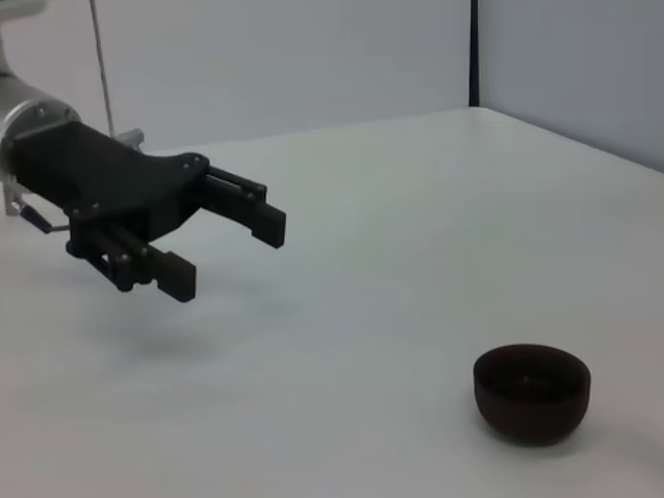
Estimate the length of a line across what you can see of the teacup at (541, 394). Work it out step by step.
Real span ≈ 4.9 cm
Opposite edges: (475, 394), (589, 394)
Span in pixels = 589 − 475 = 114 px
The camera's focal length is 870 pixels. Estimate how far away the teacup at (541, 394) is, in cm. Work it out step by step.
Depth = focal length × real span / span in pixels = 870 × 4.9 / 114 = 37.4 cm
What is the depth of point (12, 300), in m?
0.570
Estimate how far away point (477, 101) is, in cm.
101.5
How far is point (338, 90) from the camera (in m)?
0.944
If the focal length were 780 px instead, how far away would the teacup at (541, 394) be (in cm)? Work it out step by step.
Depth = focal length × real span / span in pixels = 780 × 4.9 / 114 = 33.5 cm
